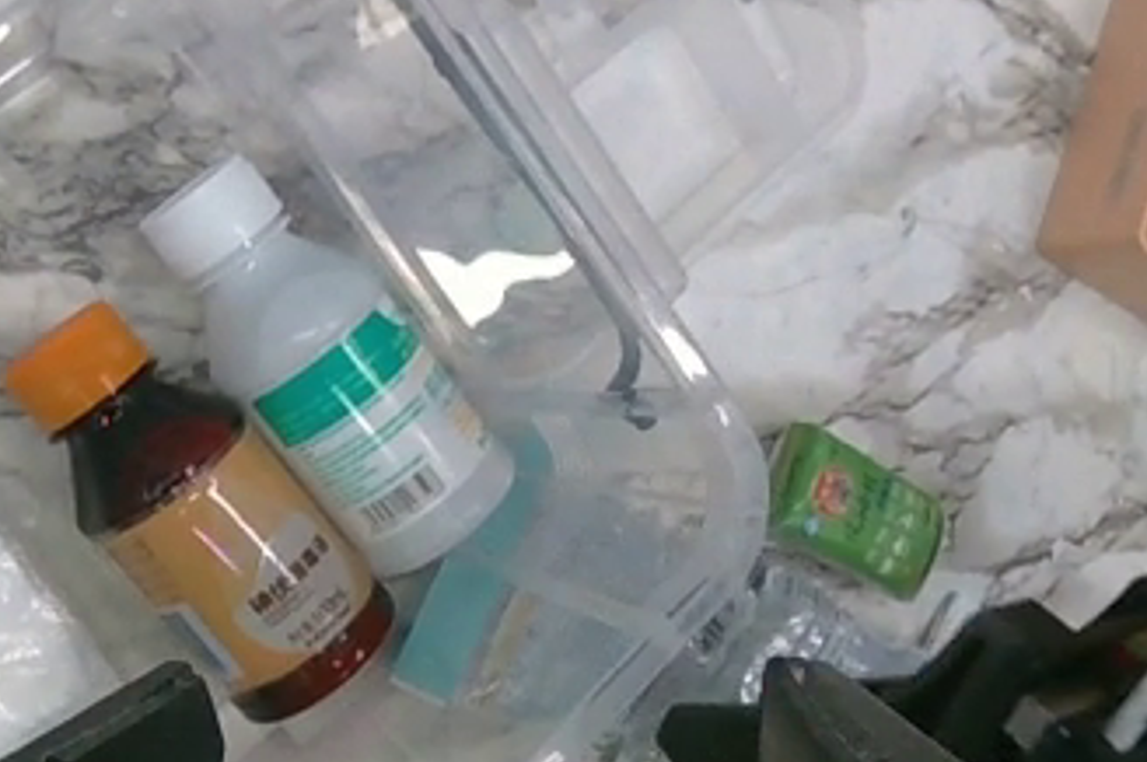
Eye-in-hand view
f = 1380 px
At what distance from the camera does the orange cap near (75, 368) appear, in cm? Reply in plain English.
Roughly 28.7cm from the viewpoint.
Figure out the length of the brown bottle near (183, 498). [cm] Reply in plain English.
Roughly 9.8cm.
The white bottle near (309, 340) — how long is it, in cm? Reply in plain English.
Somewhere around 10.0cm.
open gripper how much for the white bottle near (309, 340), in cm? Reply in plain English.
Approximately 4.1cm.
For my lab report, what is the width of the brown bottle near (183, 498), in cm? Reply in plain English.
About 4.0cm across.
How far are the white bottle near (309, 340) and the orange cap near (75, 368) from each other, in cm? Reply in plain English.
I'd say 5.0cm.
